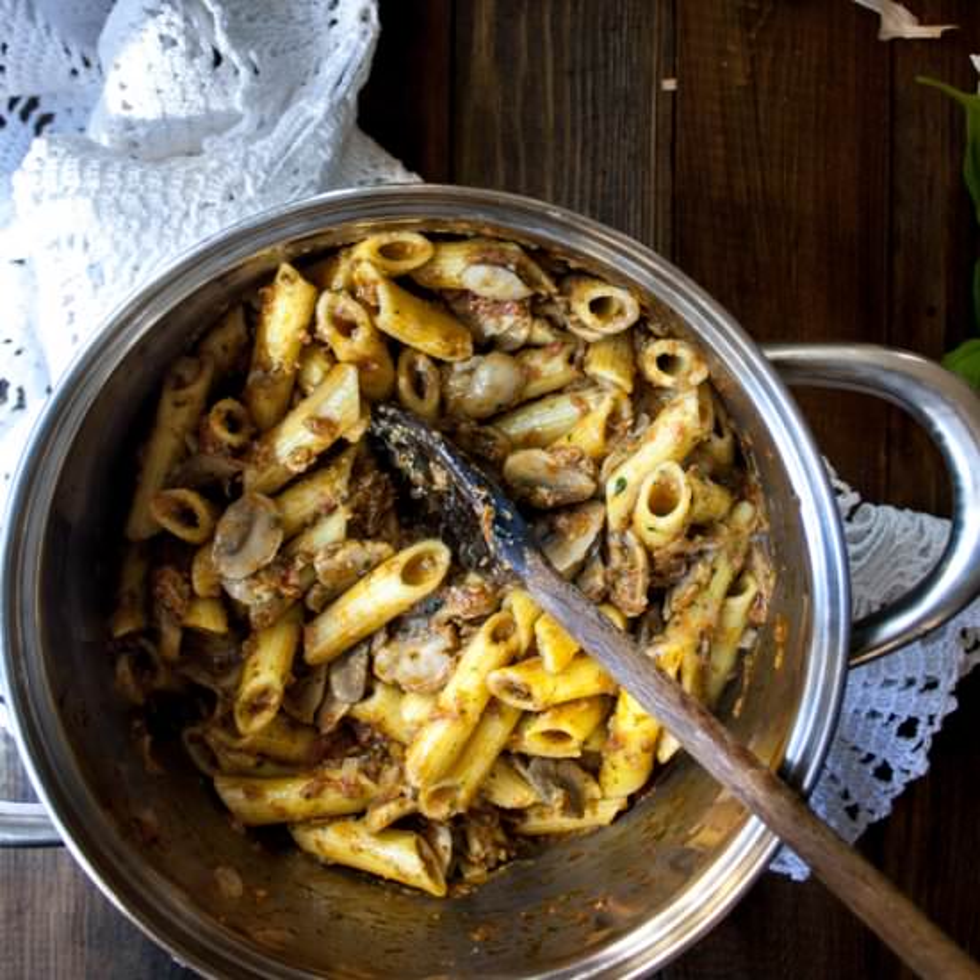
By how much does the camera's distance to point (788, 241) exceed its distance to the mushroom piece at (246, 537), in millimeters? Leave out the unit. 84
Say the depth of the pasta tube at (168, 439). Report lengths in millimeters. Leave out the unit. 548
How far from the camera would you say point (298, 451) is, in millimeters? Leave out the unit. 551
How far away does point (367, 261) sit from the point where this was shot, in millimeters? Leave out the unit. 540
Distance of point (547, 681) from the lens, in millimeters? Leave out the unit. 555
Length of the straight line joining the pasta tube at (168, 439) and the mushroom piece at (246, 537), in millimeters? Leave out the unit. 34
